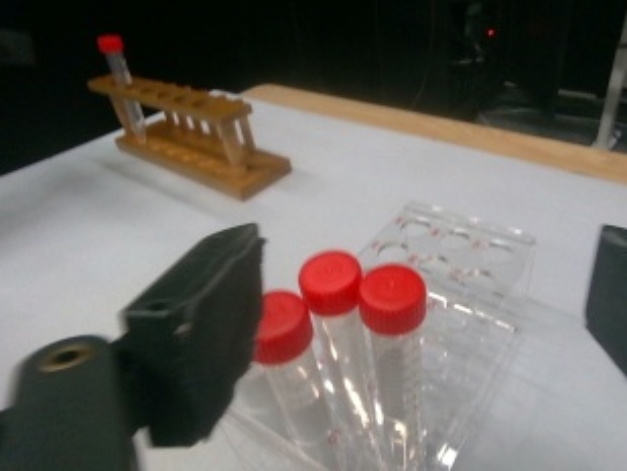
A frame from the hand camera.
**Suppose the planner flips the frame vertically. Which side, right or left, holds the wooden tube rack located at x=199, y=143?**
left

**Is a small leftward camera yaw a good way to centre the wooden tube rack located at x=199, y=143?**
yes

